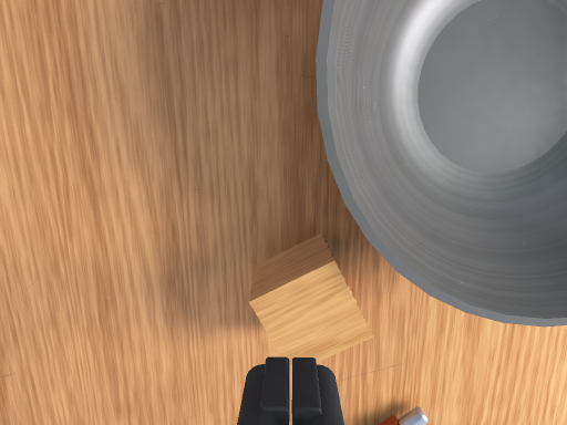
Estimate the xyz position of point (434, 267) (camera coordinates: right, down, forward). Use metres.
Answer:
(0.052, 0.019, 0.119)

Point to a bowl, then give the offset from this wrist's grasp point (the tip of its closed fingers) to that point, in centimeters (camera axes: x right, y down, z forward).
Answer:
(454, 145), offset (6.9, -7.6, 4.6)

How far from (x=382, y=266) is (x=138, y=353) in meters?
0.123

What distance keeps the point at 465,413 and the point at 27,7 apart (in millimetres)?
269

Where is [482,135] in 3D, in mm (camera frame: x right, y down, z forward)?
(82, -32, 142)

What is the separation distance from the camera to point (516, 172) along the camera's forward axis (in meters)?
0.145

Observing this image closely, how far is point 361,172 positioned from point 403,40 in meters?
0.057

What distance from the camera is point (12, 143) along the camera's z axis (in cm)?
14.1

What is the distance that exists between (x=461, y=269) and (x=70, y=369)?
0.594 ft

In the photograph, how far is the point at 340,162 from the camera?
0.101 meters

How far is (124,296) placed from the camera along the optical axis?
15.8 centimetres

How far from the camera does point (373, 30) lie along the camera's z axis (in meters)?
0.118

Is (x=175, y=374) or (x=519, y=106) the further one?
(x=175, y=374)

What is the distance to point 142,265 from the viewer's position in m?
0.155

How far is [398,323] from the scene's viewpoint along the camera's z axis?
165mm

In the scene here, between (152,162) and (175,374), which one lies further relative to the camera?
(175,374)

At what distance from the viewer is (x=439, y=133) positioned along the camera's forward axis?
141 millimetres

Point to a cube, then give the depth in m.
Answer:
(307, 302), 0.124 m
